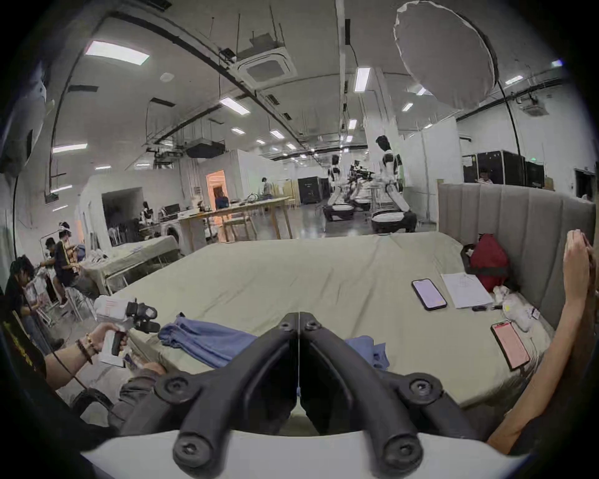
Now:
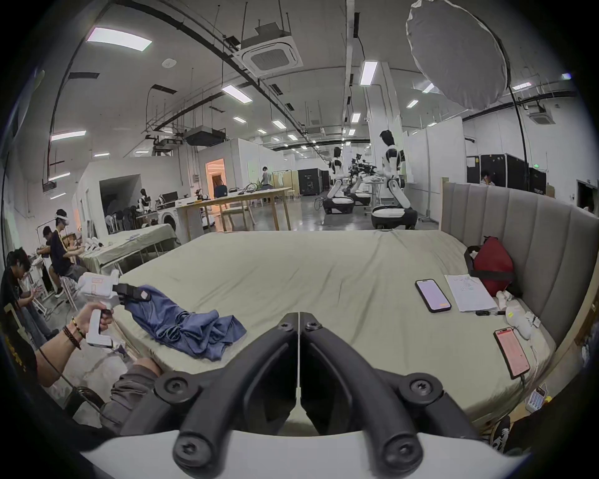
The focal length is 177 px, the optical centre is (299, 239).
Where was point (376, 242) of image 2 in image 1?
[374, 246]
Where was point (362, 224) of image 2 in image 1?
[363, 229]
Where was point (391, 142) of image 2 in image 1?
[387, 147]
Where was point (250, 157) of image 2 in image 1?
[250, 168]
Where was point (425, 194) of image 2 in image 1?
[424, 196]
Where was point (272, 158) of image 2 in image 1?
[271, 168]
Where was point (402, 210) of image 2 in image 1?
[402, 213]
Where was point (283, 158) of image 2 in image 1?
[282, 168]
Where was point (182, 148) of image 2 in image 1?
[183, 160]
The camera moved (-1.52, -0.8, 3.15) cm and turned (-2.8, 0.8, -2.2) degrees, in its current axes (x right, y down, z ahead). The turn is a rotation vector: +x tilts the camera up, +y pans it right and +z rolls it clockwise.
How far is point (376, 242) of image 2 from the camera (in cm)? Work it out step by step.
Same point in image 1: (374, 246)
Lens distortion: small
With the camera's turn undone = (374, 246) rotated by (2.8, -0.8, 2.2) degrees = (371, 240)
Shift in x = 371 - 376 = -5 px, too small to triangulate
Estimated depth ≈ 94.9 cm
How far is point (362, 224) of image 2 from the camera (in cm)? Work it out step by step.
Same point in image 1: (363, 229)
Lens distortion: small
With the camera's turn undone = (363, 229) rotated by (2.8, -0.8, 2.2) degrees = (361, 223)
Shift in x = 361 - 362 = -1 px, too small to triangulate
Estimated depth ≈ 306.6 cm
